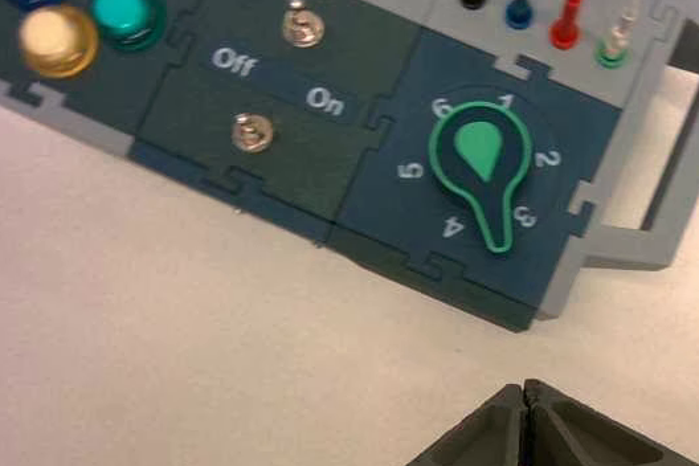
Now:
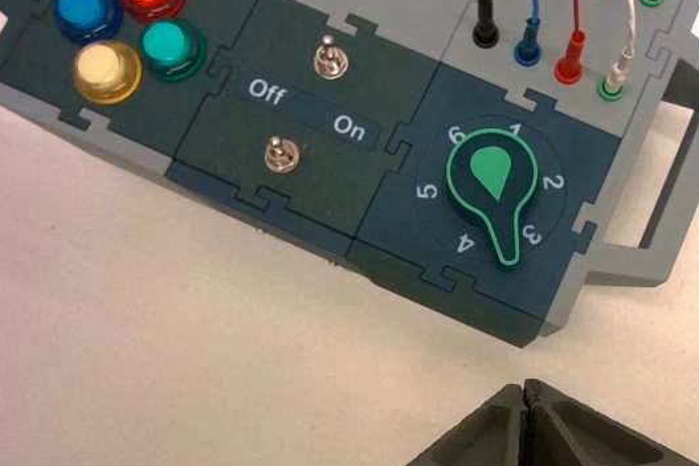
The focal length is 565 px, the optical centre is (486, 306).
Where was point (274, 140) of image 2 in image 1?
[243, 117]
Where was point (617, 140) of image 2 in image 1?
[618, 112]
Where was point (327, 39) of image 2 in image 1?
[296, 2]
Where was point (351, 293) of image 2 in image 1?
[337, 275]
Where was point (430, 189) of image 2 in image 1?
[414, 169]
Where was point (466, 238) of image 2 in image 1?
[454, 222]
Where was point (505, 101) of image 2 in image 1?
[494, 69]
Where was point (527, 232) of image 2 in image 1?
[520, 214]
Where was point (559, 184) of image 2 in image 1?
[554, 161]
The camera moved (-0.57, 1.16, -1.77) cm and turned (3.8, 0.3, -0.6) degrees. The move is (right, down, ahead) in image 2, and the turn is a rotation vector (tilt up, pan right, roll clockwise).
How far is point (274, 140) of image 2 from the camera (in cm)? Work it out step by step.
Match in image 1: (243, 117)
Lens distortion: small
Corrected for the turn = (243, 117) rotated by (-3.8, -0.3, 0.6) degrees = (246, 155)
Shift in x = 246 − 274 = -28 px
Pixels from centre = 246 − 486 = -240 px
Depth = (focal length × move right − pixels from centre × move ahead) ÷ shift = (565 × (-0.57) − (-240) × (-1.77)) ÷ (-28) = (-322.05 − 424.8) ÷ (-28) = -746.85 ÷ (-28) = 26.7 cm
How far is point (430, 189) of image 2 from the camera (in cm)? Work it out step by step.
Match in image 1: (414, 169)
Lens distortion: small
Corrected for the turn = (414, 169) rotated by (-3.8, -0.3, 0.6) degrees = (413, 207)
Shift in y = 207 − 189 = 18 px
Pixels from centre = 207 − 306 = -99 px
Depth = (focal length × move down − pixels from centre × move ahead) ÷ shift = (565 × 1.16 − (-99) × (-1.77)) ÷ 18 = (655.4 − 175.23) ÷ 18 = 480.17 ÷ 18 = 26.7 cm
